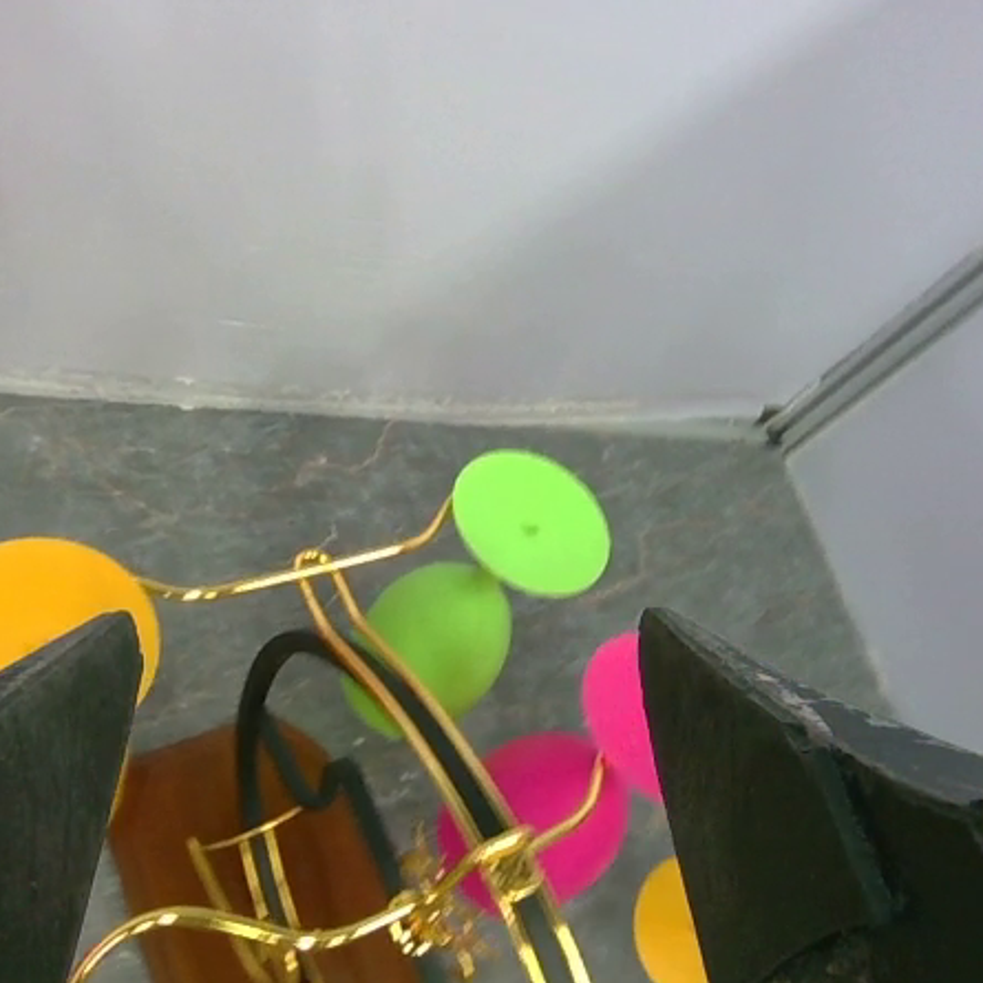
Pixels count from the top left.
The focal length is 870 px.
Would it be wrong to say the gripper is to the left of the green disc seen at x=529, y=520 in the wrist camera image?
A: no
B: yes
A
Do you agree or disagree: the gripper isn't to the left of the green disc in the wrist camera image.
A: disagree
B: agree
A
